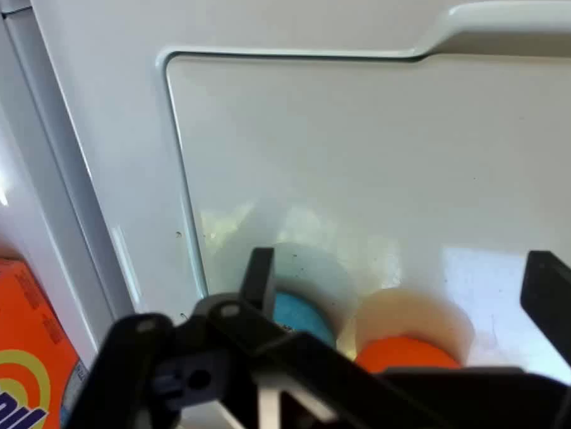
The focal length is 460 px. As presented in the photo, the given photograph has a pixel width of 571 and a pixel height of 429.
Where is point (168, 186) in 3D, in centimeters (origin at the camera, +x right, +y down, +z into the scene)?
(-9.5, -2.3, 38.5)

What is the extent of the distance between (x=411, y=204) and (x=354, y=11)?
134 mm

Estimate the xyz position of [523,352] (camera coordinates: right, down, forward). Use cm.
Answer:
(19.3, 11.2, 36.6)

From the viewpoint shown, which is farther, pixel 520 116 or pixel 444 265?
pixel 444 265

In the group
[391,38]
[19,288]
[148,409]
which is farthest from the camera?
[19,288]

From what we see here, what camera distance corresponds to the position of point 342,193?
33.7 centimetres

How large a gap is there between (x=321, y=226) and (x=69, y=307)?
32.2 centimetres

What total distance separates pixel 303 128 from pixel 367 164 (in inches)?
1.98

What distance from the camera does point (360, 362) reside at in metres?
0.399

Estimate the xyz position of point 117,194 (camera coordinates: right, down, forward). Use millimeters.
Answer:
(-143, -17, 407)

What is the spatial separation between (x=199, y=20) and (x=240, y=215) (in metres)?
0.148

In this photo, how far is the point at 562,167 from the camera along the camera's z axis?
0.923 ft

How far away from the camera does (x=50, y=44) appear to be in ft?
1.120

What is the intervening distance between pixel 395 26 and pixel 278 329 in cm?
22.1

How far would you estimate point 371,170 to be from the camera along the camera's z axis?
320 millimetres

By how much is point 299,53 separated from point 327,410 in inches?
10.00

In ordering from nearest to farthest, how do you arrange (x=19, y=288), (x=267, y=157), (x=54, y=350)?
(x=267, y=157), (x=19, y=288), (x=54, y=350)

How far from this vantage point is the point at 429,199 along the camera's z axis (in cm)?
31.8

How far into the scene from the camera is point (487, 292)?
1.130ft

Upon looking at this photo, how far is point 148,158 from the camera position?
0.376m

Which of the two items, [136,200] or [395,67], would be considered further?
[136,200]

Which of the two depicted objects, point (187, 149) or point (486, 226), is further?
point (187, 149)

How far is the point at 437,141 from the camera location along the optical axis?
29.5 cm
